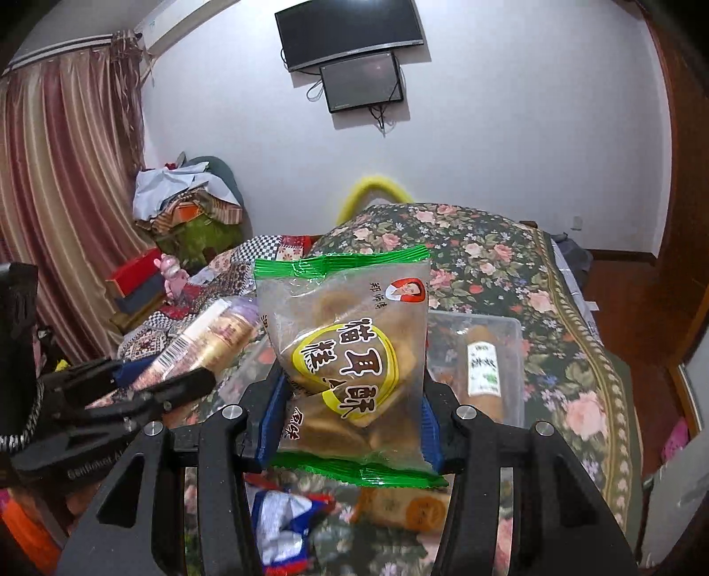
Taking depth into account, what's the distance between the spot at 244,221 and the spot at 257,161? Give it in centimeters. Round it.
Roughly 43 cm
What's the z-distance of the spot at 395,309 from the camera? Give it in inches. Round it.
Roughly 4 in
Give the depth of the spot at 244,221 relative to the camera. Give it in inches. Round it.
Roughly 68 in
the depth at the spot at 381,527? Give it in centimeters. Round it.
Roughly 16 cm
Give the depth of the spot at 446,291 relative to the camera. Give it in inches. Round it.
Roughly 19 in
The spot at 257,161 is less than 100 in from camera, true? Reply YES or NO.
YES
